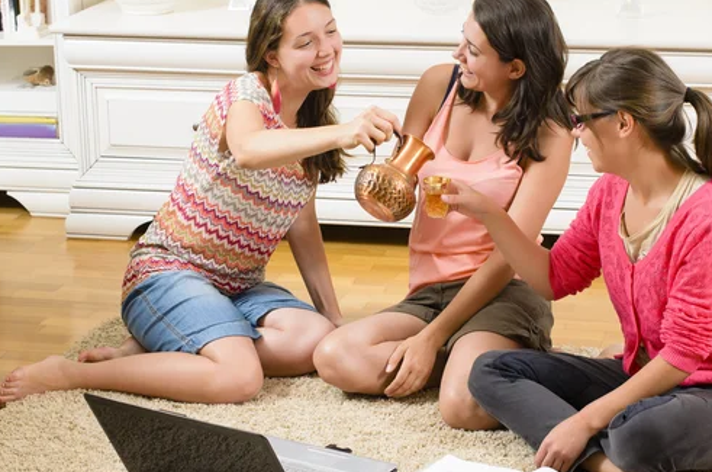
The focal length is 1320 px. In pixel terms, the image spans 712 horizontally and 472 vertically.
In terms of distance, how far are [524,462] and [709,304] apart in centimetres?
42

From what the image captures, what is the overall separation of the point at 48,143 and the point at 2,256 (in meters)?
0.46

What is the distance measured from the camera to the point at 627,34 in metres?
3.35

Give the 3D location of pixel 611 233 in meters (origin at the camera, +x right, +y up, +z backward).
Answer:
(0.43, 0.00, -2.20)

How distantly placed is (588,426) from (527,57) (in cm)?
68

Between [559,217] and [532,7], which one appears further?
[559,217]

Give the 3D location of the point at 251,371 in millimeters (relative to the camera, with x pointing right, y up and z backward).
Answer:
(-195, -252, -2475)

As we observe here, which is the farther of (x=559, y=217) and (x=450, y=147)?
(x=559, y=217)

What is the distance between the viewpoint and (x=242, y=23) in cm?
354

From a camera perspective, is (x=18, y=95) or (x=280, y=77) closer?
(x=280, y=77)

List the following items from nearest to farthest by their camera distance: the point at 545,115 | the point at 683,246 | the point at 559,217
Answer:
the point at 683,246, the point at 545,115, the point at 559,217

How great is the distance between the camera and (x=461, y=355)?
240 cm

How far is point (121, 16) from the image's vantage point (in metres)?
3.67

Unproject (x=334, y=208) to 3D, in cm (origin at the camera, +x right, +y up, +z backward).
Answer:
(-6, 7, -354)

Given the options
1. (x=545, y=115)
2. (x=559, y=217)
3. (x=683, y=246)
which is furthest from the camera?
(x=559, y=217)

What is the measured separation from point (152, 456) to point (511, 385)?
0.61 m

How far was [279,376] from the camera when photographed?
103 inches

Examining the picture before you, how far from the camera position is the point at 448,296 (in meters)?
2.55

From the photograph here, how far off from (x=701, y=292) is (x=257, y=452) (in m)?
0.72

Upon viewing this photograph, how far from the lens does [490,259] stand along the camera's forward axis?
242 centimetres

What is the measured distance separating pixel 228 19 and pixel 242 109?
1.26m

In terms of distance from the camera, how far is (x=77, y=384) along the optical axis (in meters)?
2.53

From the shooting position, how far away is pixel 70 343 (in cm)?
285
